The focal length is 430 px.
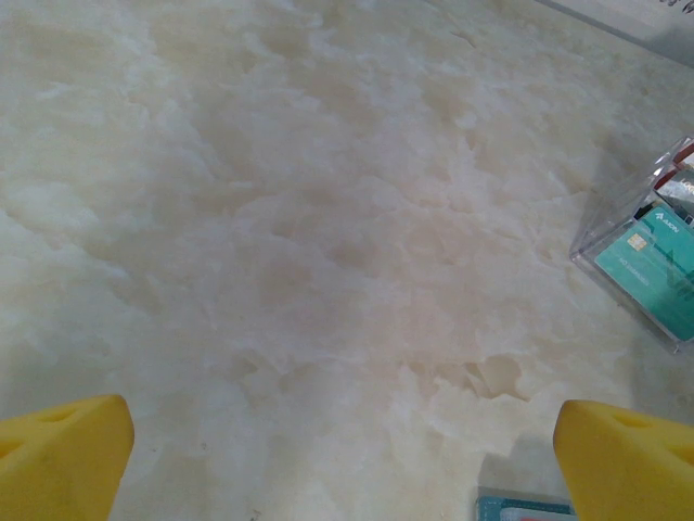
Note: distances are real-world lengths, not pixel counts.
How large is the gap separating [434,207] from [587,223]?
0.142 m

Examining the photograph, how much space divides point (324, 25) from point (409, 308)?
0.238 metres

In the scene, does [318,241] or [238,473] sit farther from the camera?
[318,241]

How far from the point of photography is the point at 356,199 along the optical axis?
0.912ft

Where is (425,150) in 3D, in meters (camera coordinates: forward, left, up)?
(0.316, -0.064, 0.084)

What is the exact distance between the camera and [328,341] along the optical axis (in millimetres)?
233

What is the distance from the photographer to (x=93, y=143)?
0.237 metres

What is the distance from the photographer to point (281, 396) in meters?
0.213

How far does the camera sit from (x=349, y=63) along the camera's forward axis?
0.329m

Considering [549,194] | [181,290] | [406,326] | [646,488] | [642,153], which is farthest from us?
[642,153]

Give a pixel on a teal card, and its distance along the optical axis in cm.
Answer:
(651, 266), 30.1 cm

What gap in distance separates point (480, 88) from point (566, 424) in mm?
345

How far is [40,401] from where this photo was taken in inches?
7.14

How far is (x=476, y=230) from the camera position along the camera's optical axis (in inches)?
11.81

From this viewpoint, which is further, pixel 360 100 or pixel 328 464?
pixel 360 100

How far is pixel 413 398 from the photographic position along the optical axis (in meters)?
0.234

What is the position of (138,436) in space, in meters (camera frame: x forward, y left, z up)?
(0.187, 0.089, -0.076)

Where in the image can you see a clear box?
[634, 233]

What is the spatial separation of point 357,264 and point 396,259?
0.027 metres
